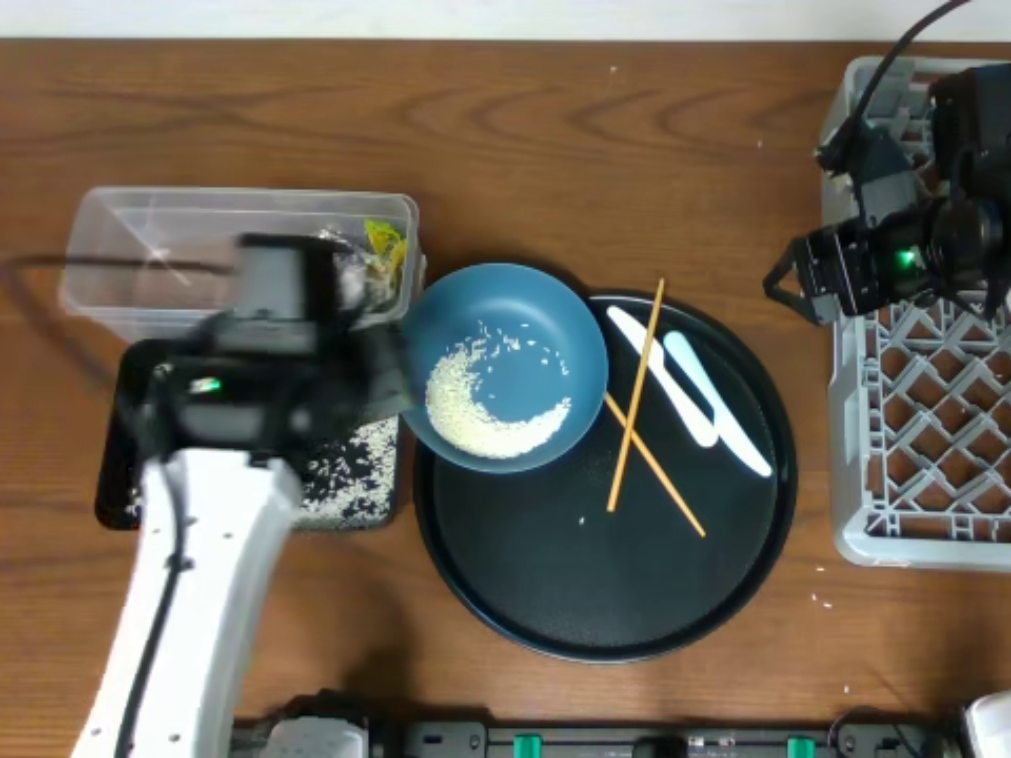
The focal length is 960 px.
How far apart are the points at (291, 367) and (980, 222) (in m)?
0.378
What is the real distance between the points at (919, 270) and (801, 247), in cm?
8.3
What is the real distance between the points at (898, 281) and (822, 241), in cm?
5.9
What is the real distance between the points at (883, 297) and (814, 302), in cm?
4.8
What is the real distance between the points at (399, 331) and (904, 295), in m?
0.363
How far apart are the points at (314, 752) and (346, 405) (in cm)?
23.2
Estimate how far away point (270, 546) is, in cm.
48.7
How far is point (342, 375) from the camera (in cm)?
61.3
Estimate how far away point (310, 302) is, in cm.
56.2
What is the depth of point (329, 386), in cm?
54.1
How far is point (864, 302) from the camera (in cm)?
66.8
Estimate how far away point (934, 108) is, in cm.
61.0
